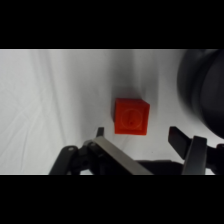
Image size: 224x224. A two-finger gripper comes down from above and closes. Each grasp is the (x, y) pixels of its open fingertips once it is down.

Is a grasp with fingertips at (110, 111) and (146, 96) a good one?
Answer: Yes

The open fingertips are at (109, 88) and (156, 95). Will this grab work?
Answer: No

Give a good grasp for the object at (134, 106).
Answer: [[109, 113], [149, 116]]

